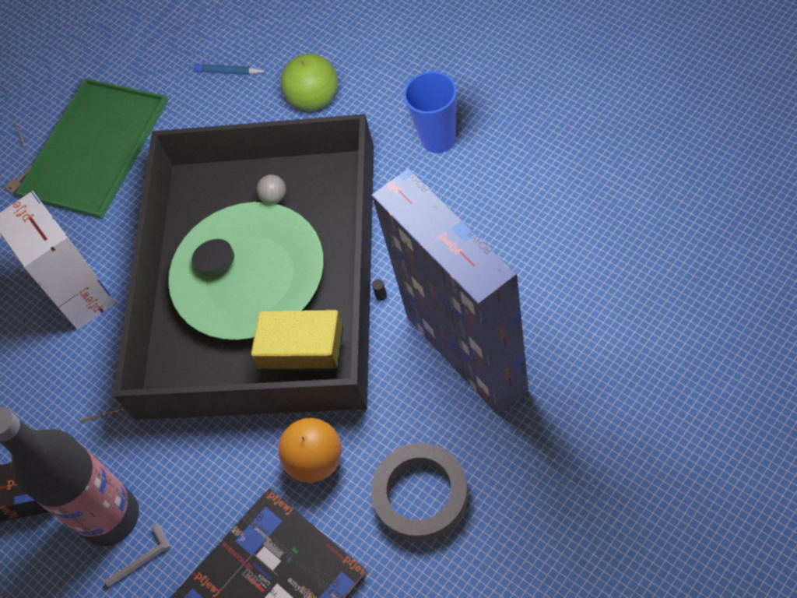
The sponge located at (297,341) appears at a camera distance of 1.36 meters.
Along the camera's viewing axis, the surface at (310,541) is 1.30 meters out.
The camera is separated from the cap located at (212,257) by 1.49 meters.
